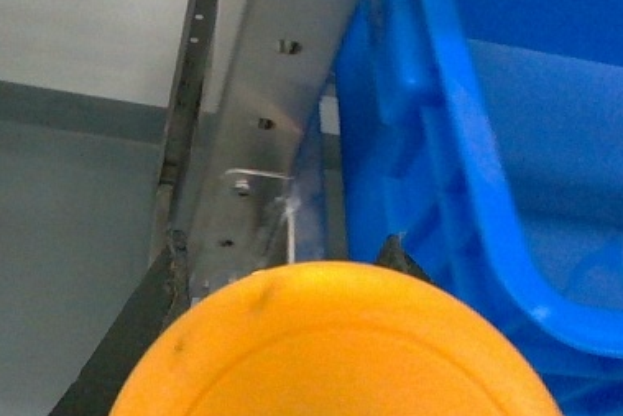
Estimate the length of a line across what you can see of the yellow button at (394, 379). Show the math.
Real size: about 4.1 cm
Endpoints: (127, 379), (541, 379)
Size in pixels = 541 - 127 = 414 px
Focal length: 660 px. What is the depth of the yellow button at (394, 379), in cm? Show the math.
Distance from the camera = focal length * real size / size in pixels = 660 * 4.1 / 414 = 6.5 cm
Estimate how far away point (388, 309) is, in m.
0.066
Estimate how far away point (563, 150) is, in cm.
47.1
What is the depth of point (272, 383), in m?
0.064
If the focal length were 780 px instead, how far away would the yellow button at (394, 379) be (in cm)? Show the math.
Distance from the camera = focal length * real size / size in pixels = 780 * 4.1 / 414 = 7.7 cm
